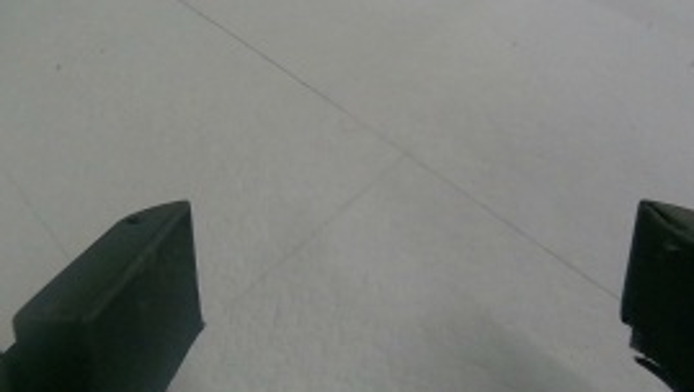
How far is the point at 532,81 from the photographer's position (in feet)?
0.599

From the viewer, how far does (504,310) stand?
0.139 metres

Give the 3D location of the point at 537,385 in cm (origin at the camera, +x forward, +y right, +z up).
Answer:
(12.7, 4.4, -4.4)

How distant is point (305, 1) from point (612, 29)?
11.4 centimetres

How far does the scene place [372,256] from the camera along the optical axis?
6.00 inches

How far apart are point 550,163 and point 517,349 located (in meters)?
0.058

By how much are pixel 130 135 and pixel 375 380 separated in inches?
4.65

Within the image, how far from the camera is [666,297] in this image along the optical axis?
8.4 centimetres

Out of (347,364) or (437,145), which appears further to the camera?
(437,145)

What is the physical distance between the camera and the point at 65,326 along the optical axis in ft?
0.205

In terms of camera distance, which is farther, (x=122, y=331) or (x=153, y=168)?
(x=153, y=168)

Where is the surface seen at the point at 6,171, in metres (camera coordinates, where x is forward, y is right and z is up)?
(0.189, -0.113, 0.008)

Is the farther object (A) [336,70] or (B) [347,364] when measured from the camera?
(A) [336,70]

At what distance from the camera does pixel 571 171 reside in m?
0.160

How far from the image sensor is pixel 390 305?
143 millimetres

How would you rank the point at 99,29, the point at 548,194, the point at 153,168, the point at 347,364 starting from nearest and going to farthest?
the point at 347,364 → the point at 548,194 → the point at 153,168 → the point at 99,29

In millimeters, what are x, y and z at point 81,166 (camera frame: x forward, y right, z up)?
(186, -87, 10)

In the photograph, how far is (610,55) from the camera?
0.608ft

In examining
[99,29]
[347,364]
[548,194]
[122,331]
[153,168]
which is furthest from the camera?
[99,29]

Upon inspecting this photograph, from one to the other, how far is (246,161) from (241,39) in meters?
0.061

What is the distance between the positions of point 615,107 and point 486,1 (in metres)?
0.066

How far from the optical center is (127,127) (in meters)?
0.194

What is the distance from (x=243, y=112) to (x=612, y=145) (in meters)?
0.117
